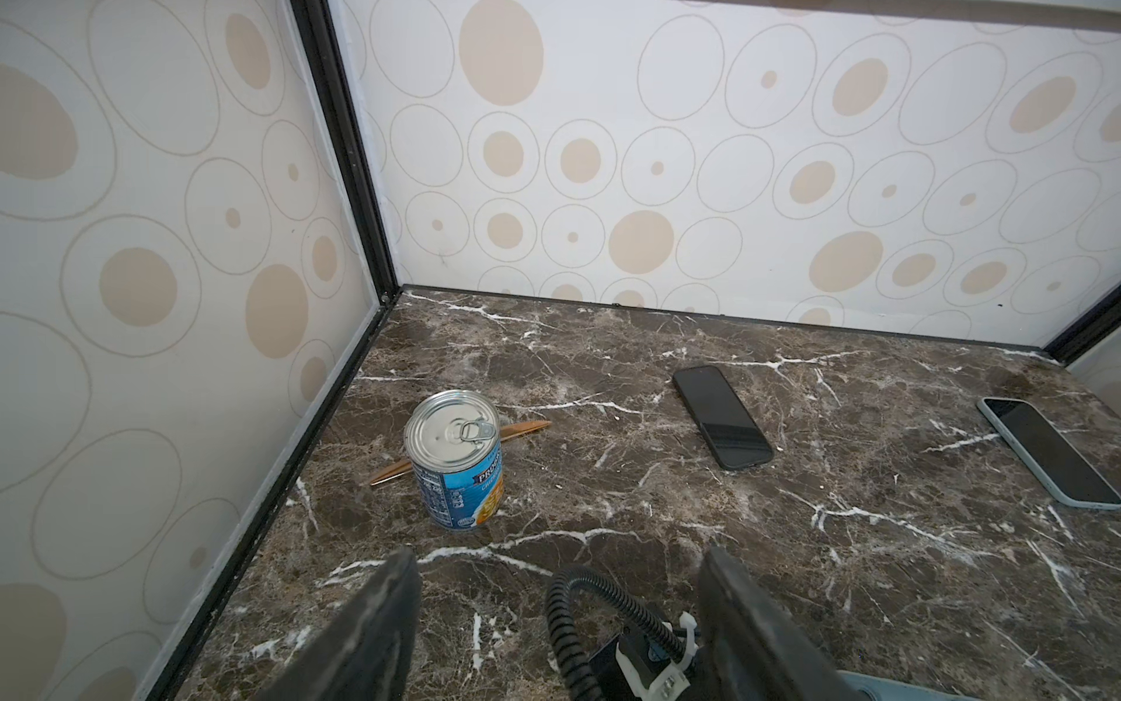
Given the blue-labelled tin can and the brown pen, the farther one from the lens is the brown pen.
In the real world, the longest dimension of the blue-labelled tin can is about 5.1 inches.
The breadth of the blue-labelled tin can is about 3.1 inches.
